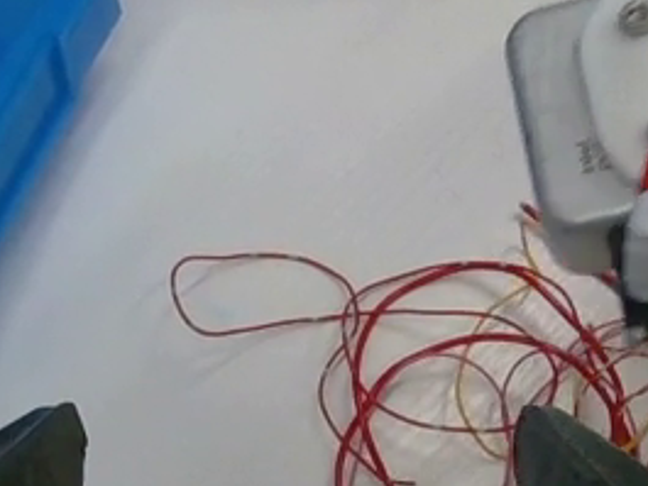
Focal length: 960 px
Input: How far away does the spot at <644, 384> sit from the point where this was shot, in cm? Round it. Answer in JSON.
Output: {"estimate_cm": 34}
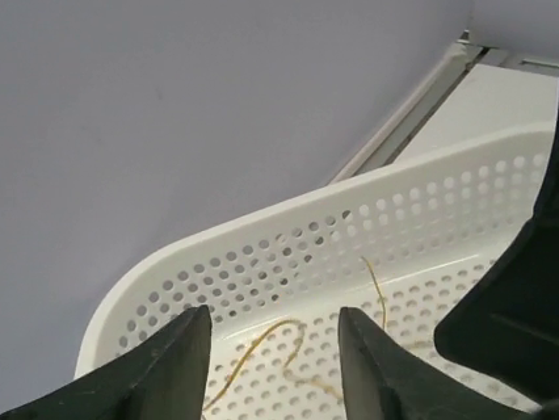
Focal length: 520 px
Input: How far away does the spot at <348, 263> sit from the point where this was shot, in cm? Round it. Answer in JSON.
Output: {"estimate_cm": 36}
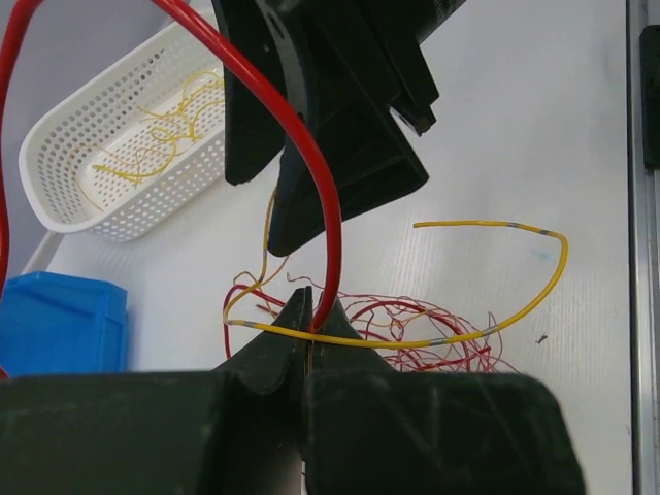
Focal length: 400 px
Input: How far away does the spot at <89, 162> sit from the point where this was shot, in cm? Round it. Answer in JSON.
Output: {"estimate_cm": 61}
